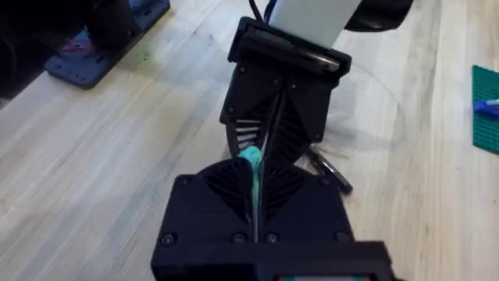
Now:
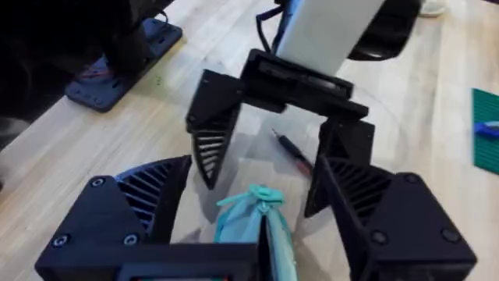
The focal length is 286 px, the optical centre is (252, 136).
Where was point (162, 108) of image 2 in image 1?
[150, 85]
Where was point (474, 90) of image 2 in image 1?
[474, 67]
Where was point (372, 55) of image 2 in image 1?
[371, 26]
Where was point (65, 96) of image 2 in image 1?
[46, 71]
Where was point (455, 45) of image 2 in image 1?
[456, 21]
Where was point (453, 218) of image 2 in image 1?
[449, 197]
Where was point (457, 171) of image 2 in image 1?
[454, 150]
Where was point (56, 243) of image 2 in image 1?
on the gripper
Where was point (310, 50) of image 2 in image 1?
[308, 17]
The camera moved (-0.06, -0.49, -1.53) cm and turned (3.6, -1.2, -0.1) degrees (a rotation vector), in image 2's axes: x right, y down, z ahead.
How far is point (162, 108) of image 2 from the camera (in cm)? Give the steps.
Same point in image 1: (150, 85)
Lens distortion: small
With the camera's turn undone = (150, 85) rotated by (-3.6, 1.2, 0.1) degrees = (158, 103)
Disparity in y = 103 − 108 = -5 px, too small to triangulate
Depth ≈ 40.1 cm
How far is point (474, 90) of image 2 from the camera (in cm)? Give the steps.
Same point in image 1: (474, 67)
Lens distortion: small
With the camera's turn undone = (474, 67) rotated by (-3.6, 1.2, 0.1) degrees = (481, 85)
Disparity in x = 481 − 474 = 7 px, too small to triangulate
Depth ≈ 47.3 cm
